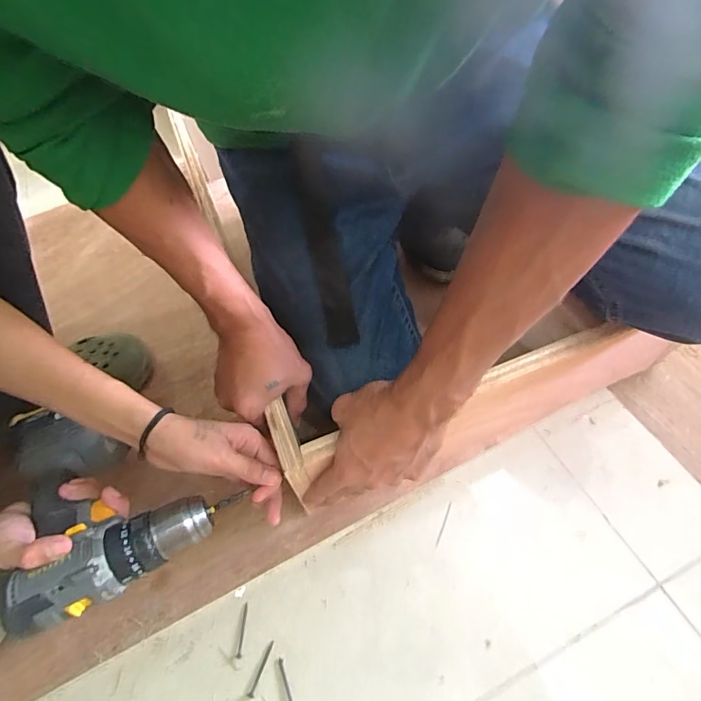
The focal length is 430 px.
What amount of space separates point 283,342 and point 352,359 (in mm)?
74

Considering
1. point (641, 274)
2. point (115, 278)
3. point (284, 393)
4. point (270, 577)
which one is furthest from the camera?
point (115, 278)

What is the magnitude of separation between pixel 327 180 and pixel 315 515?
0.368 m

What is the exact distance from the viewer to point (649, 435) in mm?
529

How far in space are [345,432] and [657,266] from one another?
0.286 metres

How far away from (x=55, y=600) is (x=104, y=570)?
0.125 ft

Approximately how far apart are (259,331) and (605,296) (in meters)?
0.314

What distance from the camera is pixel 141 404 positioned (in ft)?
1.247

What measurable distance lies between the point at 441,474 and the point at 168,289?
0.549 meters

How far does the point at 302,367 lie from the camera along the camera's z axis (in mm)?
435

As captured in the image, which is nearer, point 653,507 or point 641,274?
point 641,274

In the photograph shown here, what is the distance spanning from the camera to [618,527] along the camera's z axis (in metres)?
0.477

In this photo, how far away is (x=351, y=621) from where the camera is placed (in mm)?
453

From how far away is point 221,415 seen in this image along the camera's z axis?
58.7cm

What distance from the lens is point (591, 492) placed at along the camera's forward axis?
1.649ft

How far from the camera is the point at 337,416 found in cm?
39.3

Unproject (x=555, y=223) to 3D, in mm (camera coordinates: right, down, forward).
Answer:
(109, -67, 229)

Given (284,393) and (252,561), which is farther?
(252,561)

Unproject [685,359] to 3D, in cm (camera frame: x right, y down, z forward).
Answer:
(45.1, 1.2, 58.0)

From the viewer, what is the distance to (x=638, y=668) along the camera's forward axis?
1.350ft

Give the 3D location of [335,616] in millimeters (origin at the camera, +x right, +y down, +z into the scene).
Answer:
(-16, 282, 457)

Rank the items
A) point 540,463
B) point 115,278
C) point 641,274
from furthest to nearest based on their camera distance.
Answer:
1. point 115,278
2. point 540,463
3. point 641,274
